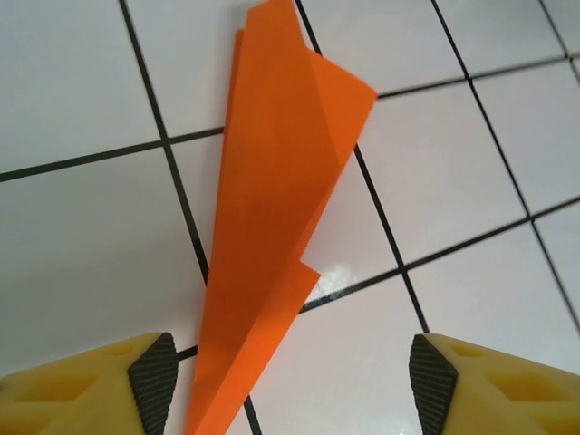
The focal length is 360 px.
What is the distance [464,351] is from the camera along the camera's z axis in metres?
0.078

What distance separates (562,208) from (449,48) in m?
0.131

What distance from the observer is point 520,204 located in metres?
0.227

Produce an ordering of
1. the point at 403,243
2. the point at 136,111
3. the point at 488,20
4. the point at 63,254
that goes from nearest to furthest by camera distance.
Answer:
the point at 63,254
the point at 136,111
the point at 403,243
the point at 488,20

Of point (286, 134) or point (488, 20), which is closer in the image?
point (286, 134)

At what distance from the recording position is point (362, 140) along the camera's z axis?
0.208 meters

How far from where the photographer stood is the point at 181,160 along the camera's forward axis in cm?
17.9

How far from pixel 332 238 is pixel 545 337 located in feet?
0.468

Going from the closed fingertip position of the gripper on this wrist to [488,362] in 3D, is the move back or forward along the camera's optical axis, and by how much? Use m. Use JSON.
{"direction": "back", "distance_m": 0.021}

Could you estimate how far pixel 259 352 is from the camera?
156 mm

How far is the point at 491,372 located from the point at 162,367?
2.85 inches

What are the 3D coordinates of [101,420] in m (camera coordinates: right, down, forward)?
(-0.032, 0.034, 0.060)

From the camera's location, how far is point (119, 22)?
187 mm

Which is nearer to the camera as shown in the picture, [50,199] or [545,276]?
[50,199]

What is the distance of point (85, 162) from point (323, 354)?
0.146m

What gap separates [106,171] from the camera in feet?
0.554

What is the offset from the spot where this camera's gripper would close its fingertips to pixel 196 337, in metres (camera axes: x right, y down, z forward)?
(-0.043, 0.020, 0.069)

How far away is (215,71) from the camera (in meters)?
0.194

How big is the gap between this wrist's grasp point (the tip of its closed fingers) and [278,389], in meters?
0.086

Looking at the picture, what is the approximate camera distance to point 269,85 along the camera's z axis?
0.567 feet

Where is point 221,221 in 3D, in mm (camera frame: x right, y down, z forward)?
(-31, 1, 166)

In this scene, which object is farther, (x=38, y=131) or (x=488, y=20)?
(x=488, y=20)

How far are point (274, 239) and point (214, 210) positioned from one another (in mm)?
38

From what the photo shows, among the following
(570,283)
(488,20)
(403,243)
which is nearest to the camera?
(403,243)

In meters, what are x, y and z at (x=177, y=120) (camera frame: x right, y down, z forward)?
(-0.057, -0.051, 0.183)

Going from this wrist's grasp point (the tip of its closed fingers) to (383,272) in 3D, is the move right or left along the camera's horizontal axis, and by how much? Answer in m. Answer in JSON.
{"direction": "right", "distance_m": 0.050}

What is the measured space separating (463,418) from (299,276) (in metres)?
0.107
